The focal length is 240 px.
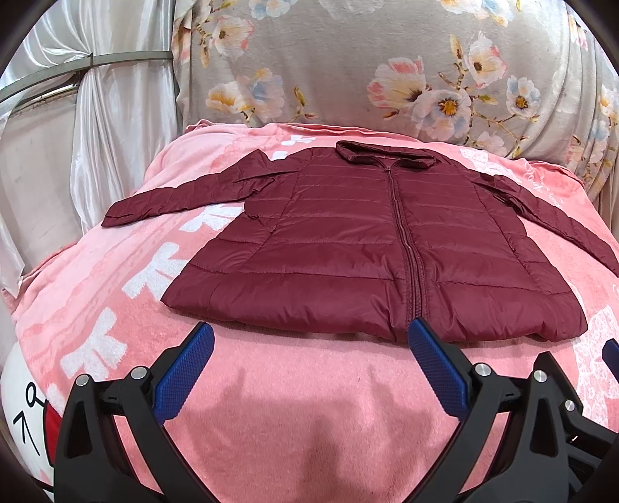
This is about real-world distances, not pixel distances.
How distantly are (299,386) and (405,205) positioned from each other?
30.4 cm

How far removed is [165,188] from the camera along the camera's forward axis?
0.50 meters

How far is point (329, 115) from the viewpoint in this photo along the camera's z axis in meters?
0.68

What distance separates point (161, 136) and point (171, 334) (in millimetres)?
718

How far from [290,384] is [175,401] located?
120 mm

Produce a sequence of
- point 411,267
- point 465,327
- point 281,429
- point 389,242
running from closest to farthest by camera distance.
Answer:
point 281,429
point 465,327
point 411,267
point 389,242

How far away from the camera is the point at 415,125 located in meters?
0.63

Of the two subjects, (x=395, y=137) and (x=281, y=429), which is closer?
(x=281, y=429)

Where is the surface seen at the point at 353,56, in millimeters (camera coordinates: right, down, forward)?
(125, -546, 495)

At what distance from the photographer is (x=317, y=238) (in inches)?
11.02

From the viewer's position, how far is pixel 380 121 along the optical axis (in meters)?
0.65

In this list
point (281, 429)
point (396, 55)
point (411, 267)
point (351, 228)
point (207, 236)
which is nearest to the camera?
point (281, 429)

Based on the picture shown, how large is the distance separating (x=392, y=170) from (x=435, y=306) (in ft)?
1.27

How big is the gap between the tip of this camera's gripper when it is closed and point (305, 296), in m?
0.07

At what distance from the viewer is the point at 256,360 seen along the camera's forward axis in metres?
0.18

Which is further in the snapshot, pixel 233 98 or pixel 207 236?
pixel 233 98

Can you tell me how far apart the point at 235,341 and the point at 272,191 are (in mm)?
290

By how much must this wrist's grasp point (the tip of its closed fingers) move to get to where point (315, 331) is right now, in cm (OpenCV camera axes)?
(0.5, 3.2, 5.9)

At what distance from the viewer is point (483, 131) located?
1.865ft

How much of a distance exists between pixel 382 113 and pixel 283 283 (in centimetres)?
65.8

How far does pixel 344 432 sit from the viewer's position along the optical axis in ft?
0.44

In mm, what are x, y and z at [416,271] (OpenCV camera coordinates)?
(100, 19, 208)

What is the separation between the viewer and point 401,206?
352mm

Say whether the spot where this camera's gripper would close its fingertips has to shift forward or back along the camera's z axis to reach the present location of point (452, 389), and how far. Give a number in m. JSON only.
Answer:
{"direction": "back", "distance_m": 0.068}

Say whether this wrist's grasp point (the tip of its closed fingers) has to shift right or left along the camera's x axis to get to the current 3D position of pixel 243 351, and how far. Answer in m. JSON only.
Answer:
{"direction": "left", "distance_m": 0.058}

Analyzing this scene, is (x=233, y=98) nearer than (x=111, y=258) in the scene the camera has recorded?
No

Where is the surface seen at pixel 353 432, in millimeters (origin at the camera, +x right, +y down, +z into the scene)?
(31, 131, 132)
